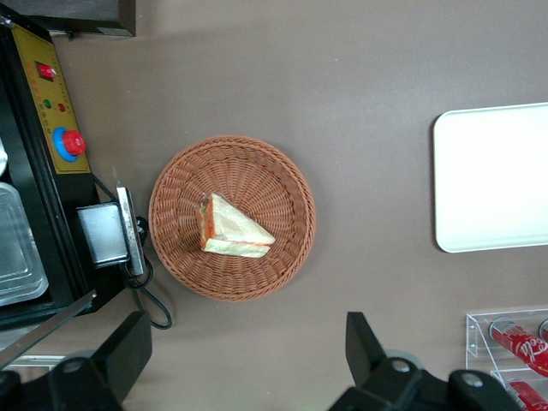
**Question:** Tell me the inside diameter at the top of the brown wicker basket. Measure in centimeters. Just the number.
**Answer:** 27.2

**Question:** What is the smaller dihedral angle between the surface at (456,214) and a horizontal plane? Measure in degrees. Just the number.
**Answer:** 0

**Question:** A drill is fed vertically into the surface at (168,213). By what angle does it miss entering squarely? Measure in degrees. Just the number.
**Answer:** 57

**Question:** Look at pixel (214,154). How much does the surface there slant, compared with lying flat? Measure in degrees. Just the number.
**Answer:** 56

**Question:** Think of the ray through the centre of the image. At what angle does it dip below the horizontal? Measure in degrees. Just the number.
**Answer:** 83

